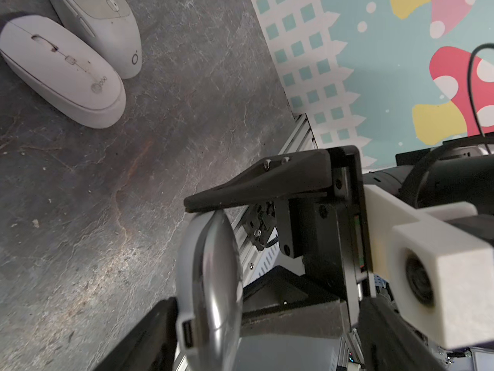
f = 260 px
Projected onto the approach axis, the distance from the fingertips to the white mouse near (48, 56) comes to 166 mm.
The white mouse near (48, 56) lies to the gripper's left.
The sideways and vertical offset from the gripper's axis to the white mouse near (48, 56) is 177 mm left and 68 mm up.
